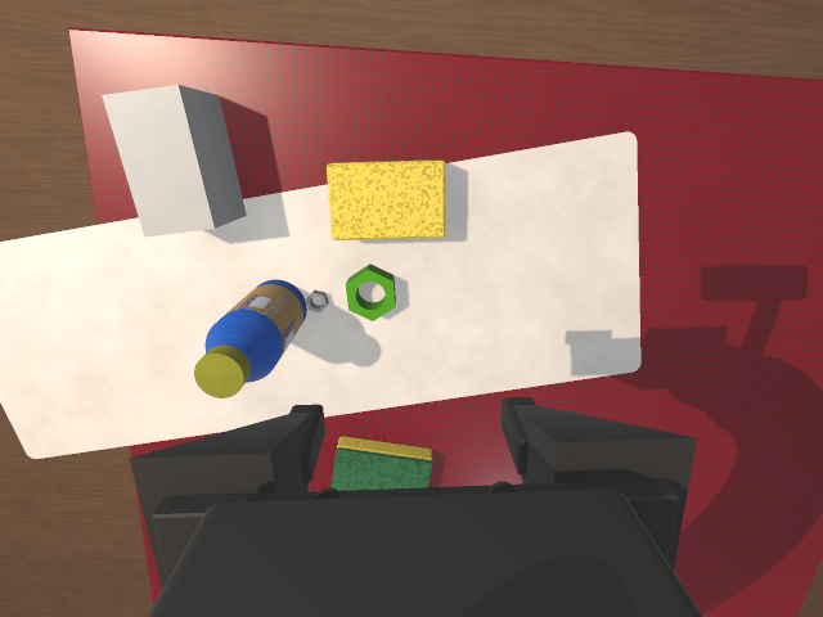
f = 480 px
Quick one: lateral offset from the jaws to the sponge located at 387,199? -> Left 14 mm
Say whether the nut located at 315,306 is less than 400 mm from the pincer tips. -> Yes
Give me the side offset to the nut located at 364,305, measured from the fingertips. -> Left 36 mm
Want to know: the bottle or the sponge located at 379,465, nearer the gripper tips? -> The bottle
In the robot's wrist image, does the tool tip move up or down to aim at the block located at 176,158? -> Up
The gripper should point straight at point 630,97. How far must it move in each in-plane direction? -> Right 169 mm and up 116 mm
